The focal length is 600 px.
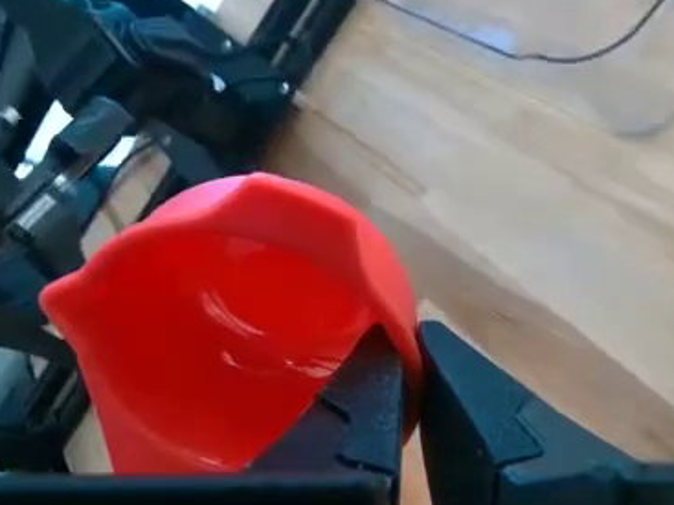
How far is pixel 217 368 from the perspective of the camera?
12.7 cm

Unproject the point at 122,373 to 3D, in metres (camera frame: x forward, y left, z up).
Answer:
(0.120, 0.043, -0.024)

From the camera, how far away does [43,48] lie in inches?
16.17

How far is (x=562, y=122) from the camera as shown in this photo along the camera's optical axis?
351 millimetres

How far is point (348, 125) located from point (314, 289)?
359 millimetres

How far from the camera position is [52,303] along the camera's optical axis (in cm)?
11.2

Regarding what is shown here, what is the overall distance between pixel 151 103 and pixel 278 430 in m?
0.372

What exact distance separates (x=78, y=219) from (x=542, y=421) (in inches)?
10.29

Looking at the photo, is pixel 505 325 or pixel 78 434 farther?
pixel 78 434

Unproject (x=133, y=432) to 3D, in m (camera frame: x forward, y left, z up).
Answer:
(0.120, 0.041, -0.036)

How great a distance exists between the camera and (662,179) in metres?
0.307

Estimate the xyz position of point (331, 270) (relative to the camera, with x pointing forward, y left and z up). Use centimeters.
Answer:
(10.0, 0.1, -0.3)

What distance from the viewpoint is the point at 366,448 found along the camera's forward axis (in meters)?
0.062

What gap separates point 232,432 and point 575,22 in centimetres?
34.3

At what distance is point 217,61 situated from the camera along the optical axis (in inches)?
19.14

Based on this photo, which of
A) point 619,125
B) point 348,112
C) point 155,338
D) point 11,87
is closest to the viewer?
point 155,338

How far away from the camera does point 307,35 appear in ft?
1.646

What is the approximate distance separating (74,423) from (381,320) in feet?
1.900

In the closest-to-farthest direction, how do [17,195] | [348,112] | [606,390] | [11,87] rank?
[17,195], [606,390], [348,112], [11,87]

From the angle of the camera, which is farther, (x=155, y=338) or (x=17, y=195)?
(x=17, y=195)

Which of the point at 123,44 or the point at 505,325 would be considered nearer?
the point at 505,325

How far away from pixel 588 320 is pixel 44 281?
27.4cm

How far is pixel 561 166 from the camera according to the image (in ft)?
1.130
